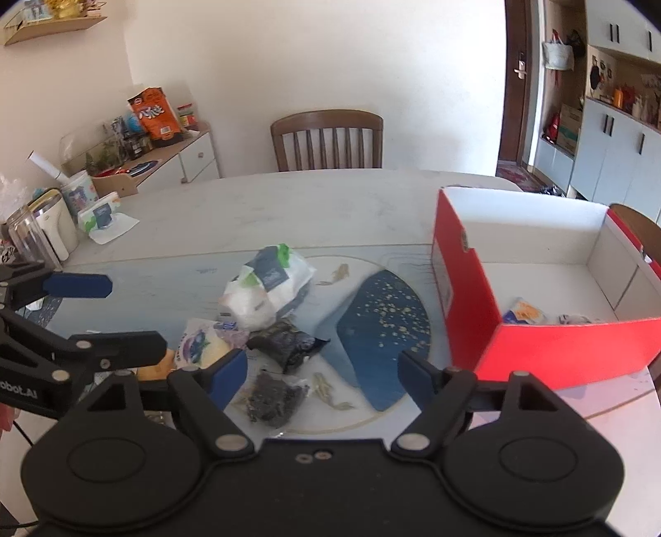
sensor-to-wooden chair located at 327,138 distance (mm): 1191
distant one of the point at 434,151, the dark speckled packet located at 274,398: point at 434,151
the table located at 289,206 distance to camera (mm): 545
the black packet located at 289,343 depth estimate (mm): 278
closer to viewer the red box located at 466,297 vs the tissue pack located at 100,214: red box
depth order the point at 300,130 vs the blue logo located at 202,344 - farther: point at 300,130
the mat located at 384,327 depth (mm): 325
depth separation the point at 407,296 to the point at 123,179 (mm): 350
